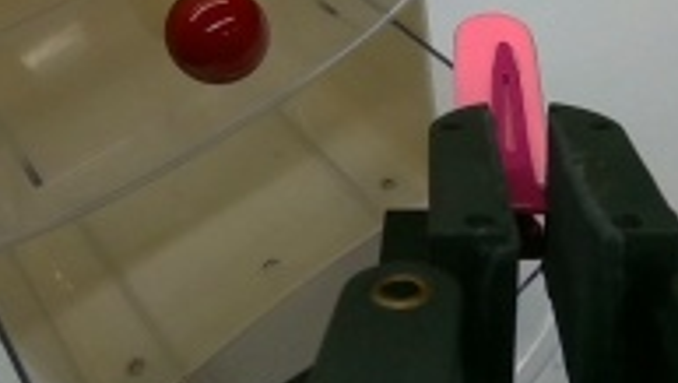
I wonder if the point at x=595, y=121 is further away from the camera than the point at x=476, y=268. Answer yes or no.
Yes
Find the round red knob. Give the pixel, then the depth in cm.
x=216, y=29, 13 centimetres
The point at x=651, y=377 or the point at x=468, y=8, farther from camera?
The point at x=468, y=8
